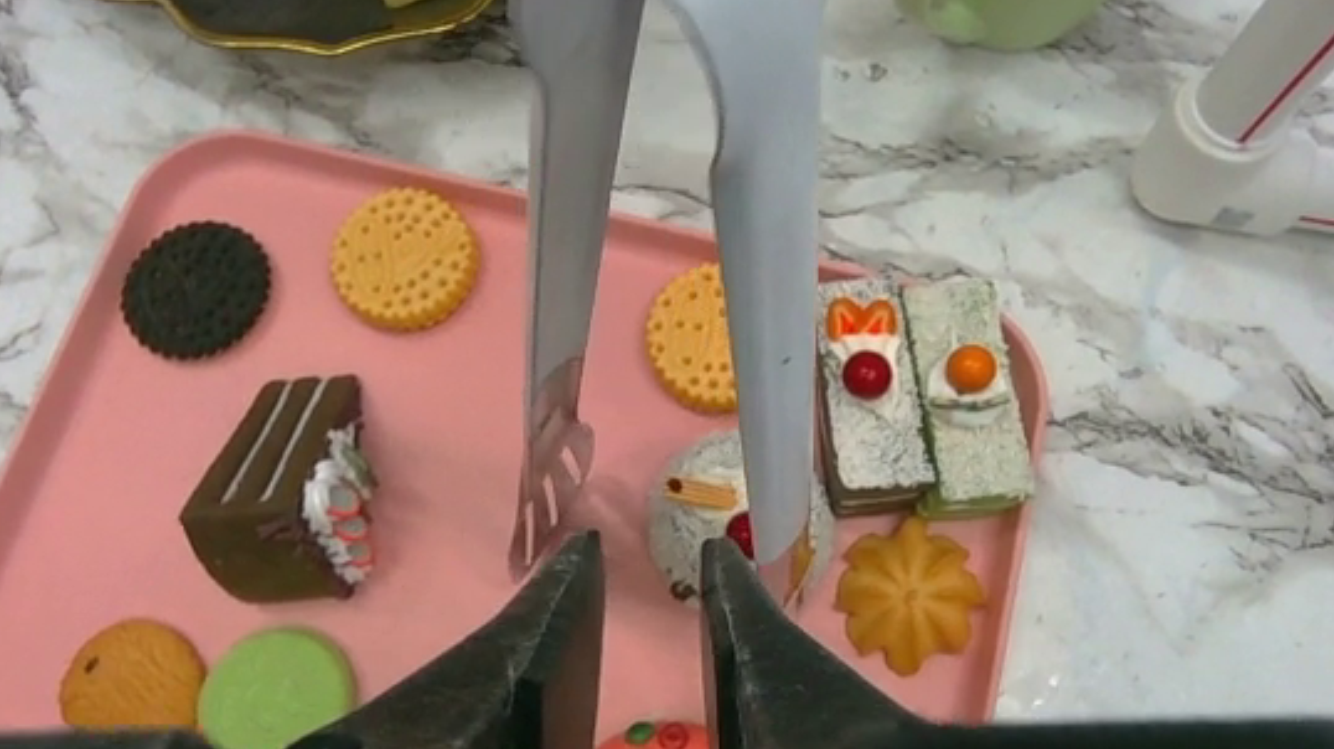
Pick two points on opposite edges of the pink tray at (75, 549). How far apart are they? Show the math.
Physical size: about 17.6 cm
Edge pixels: (211, 657), (232, 134)
Apparent size = sqrt((232 - 211)^2 + (657 - 134)^2) = 523 px
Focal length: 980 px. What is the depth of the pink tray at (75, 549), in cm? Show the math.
Distance from the camera = focal length * physical size / apparent size = 980 * 17.6 / 523 = 33.0 cm
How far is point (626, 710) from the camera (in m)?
0.283
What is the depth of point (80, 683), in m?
0.285
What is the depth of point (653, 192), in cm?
33.5
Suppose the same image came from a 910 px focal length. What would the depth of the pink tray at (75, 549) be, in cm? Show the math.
Distance from the camera = focal length * physical size / apparent size = 910 * 17.6 / 523 = 30.6 cm
